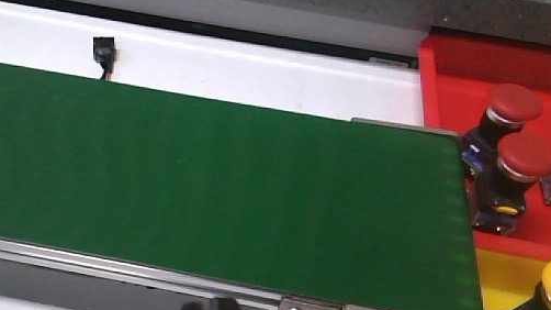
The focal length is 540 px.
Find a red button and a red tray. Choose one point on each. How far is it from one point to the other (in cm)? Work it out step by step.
Red button: pixel (518, 103), depth: about 39.4 cm
Red tray: pixel (459, 65), depth: about 52.2 cm
Gap in the image plane: about 6.0 cm
Depth gap = 52.2 - 39.4 = 12.8 cm
Straight-line distance = sqrt(gap in the image plane^2 + depth gap^2) = sqrt(6.0^2 + 12.8^2) = 14.1 cm
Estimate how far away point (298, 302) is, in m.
0.296
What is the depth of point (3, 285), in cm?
35.4
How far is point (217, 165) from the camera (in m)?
0.354
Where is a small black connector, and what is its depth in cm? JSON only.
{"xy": [103, 45], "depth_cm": 52.2}
